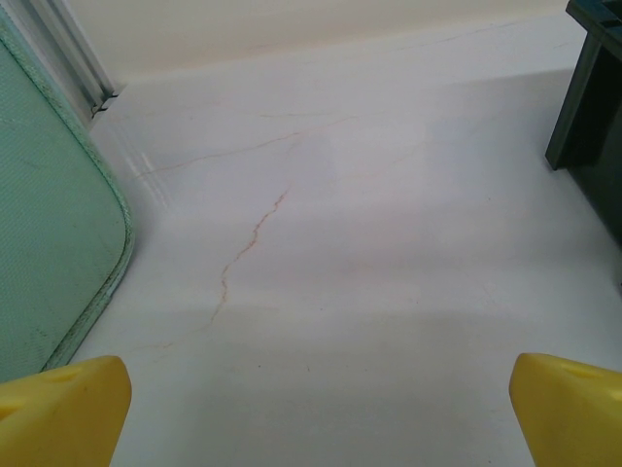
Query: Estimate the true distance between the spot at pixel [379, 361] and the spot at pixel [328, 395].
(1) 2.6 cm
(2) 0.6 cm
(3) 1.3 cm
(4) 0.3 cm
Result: (1) 2.6 cm
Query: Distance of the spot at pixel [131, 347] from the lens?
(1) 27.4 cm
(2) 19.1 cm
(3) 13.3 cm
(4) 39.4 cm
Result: (2) 19.1 cm
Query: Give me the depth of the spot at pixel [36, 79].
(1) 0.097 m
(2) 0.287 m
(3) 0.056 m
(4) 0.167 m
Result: (4) 0.167 m
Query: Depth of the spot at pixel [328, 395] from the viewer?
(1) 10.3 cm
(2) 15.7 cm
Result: (2) 15.7 cm
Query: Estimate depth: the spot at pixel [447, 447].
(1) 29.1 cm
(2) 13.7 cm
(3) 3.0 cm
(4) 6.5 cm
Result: (2) 13.7 cm
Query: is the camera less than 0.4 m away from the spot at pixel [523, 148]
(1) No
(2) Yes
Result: (2) Yes
